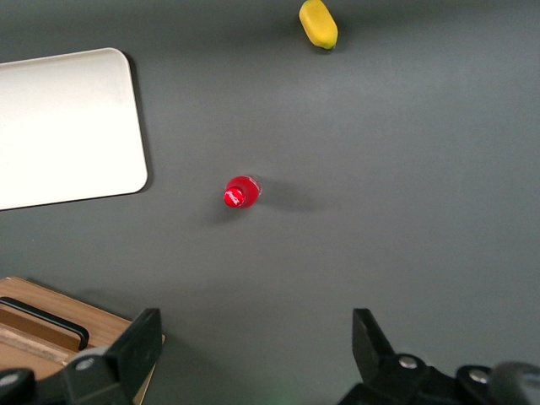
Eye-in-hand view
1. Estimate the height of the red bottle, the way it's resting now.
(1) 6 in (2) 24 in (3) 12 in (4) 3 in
1
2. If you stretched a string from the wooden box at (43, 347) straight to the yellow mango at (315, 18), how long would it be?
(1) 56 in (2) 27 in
2
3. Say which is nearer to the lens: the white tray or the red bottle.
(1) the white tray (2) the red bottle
2
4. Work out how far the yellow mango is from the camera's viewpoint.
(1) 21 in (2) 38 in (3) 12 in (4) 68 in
1
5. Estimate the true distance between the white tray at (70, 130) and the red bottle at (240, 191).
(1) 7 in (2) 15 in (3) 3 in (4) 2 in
2
